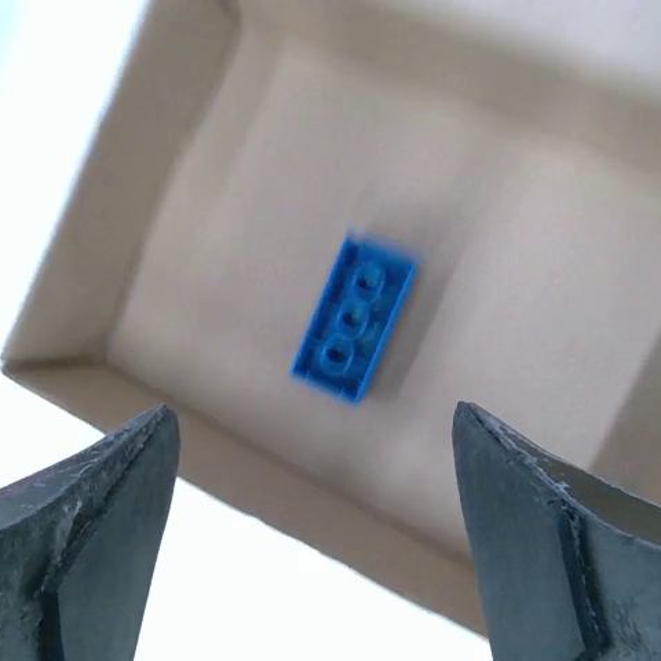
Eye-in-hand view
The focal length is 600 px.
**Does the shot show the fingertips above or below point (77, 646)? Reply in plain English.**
The fingertips appear above point (77, 646) in the shot.

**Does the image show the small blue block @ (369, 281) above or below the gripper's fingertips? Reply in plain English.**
In the image, the small blue block @ (369, 281) is above the gripper's fingertips.

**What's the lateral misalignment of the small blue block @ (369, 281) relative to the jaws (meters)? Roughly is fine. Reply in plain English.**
The side offset from the fingertips to the small blue block @ (369, 281) works out to 0.02 m to the right.

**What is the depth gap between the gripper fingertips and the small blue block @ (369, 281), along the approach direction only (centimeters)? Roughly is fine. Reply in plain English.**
The fingertips would come level with the small blue block @ (369, 281) after a forward move of 10 cm.

